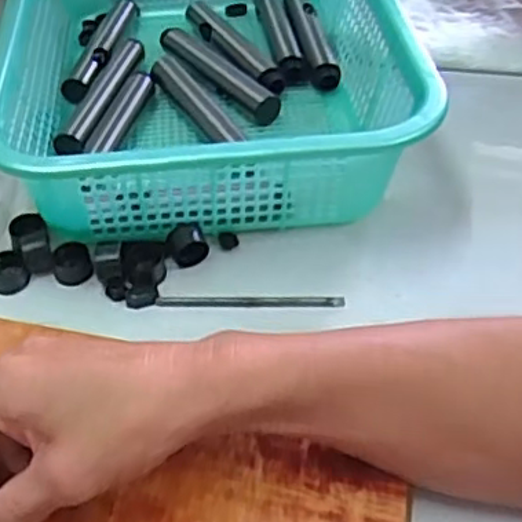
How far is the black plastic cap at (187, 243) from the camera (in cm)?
50.7
